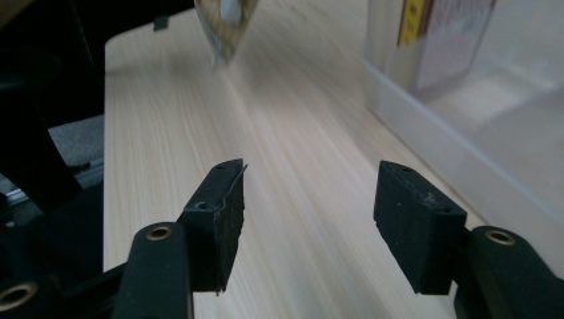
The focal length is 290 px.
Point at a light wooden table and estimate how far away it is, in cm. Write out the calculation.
Position in the image: (293, 126)
Edges: (105, 159), (418, 159)
Span in pixels = 418 - 105 = 313 px
Actual span: about 26.8 cm
Depth = focal length * actual span / span in pixels = 290 * 26.8 / 313 = 24.8 cm
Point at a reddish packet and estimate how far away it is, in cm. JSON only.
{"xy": [454, 32], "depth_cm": 19.9}
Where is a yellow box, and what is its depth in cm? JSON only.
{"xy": [414, 20], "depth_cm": 18.9}
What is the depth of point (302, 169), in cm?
22.0
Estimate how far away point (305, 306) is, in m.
0.161
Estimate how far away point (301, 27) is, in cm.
35.2
